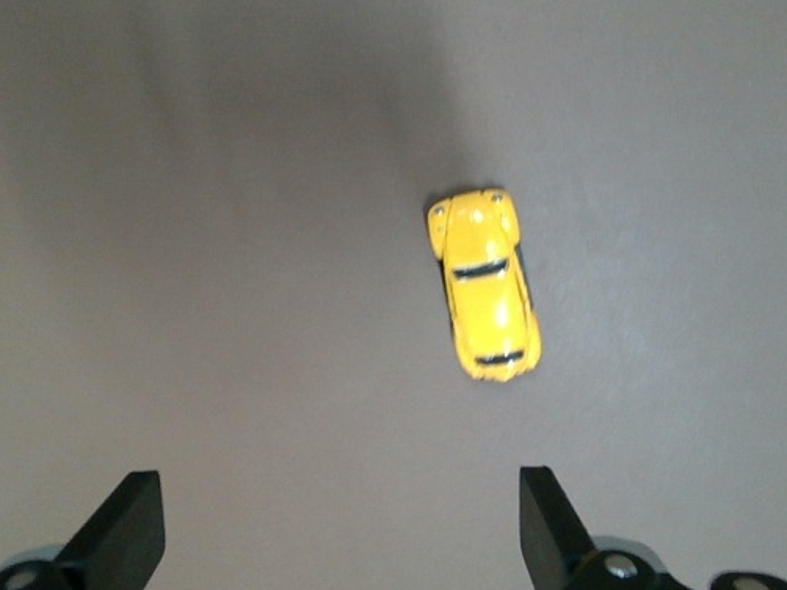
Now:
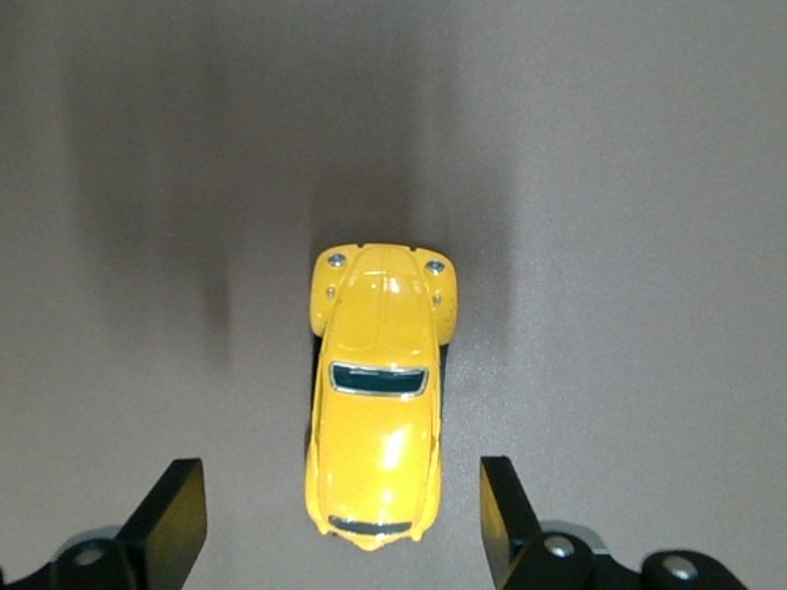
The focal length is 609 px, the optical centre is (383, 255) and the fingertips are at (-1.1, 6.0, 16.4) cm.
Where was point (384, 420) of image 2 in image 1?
[491, 291]
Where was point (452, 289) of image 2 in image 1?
[511, 209]
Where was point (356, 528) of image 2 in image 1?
[493, 361]
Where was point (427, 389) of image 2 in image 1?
[511, 267]
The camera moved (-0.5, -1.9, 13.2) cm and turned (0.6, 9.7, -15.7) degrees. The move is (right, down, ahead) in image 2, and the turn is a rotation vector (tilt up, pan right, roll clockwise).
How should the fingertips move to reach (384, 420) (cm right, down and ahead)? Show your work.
In image 1: (491, 291)
Lens distortion: small
Corrected for the turn = (491, 291) rotated by (-0.6, -9.7, 15.7) degrees = (374, 310)
Parallax in y = 310 - 420 = -110 px
Pixels from centre = 310 - 255 = 55 px
Depth = (focal length · move down - pixels from centre · move ahead) / parallax = (609 · (-1.9) - 55 · 13.2) / (-110) = (-1157.1 - 726) / (-110) = -1883.1 / (-110) = 17.1 cm
Right of the camera = (x - centre x) · depth / focal length = (384 - 383) · 17.1 / 609 = 0.0 cm
Down from the camera = (y - centre y) · depth / focal length = (420 - 255) · 17.1 / 609 = 4.6 cm
Offset = (right, down, depth) - fingertips = (0.0, 4.6, 17.1) - (-1.1, 6.0, 16.4) = (1.1, -1.4, 0.7) cm
Between the fingers? maybe
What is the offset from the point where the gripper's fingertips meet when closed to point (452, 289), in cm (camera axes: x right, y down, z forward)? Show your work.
In image 1: (511, 209)
Lens distortion: small
Corrected for the turn = (511, 209) rotated by (-0.6, -9.7, 15.7) degrees = (414, 238)
Parallax in y = 238 - 289 = -51 px
Pixels from centre = 238 - 255 = -17 px
Depth = (focal length · move down - pixels from centre · move ahead) / parallax = (609 · (-1.9) - (-17) · 13.2) / (-51) = (-1157.1 - (-224.4)) / (-51) = -932.7 / (-51) = 18.3 cm
Right of the camera = (x - centre x) · depth / focal length = (452 - 383) · 18.3 / 609 = 2.1 cm
Down from the camera = (y - centre y) · depth / focal length = (289 - 255) · 18.3 / 609 = 1.0 cm
Offset = (right, down, depth) - fingertips = (2.1, 1.0, 18.3) - (-1.1, 6.0, 16.4) = (3.2, -5.0, 1.9) cm
Between the fingers? no
